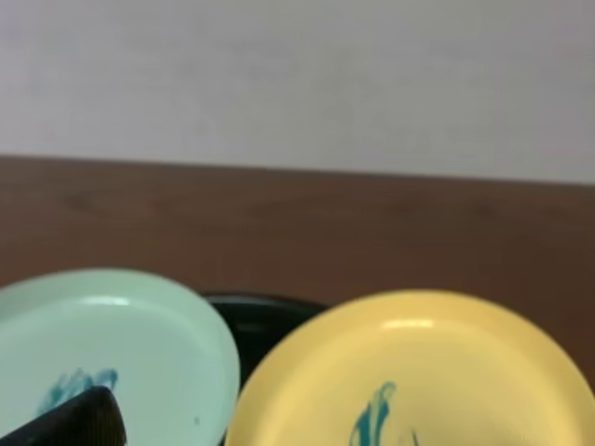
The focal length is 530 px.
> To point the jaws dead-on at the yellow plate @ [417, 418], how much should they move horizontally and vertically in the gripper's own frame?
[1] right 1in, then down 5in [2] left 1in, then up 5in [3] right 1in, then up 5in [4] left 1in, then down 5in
[1]
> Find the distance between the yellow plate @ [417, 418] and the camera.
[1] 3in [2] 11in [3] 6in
[2]
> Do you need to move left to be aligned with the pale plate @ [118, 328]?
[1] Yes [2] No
[1]
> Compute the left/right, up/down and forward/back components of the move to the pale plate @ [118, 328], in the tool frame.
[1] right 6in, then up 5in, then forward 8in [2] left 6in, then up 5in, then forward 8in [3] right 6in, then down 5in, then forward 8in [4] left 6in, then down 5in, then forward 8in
[4]
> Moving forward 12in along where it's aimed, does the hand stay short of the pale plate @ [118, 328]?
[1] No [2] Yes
[1]
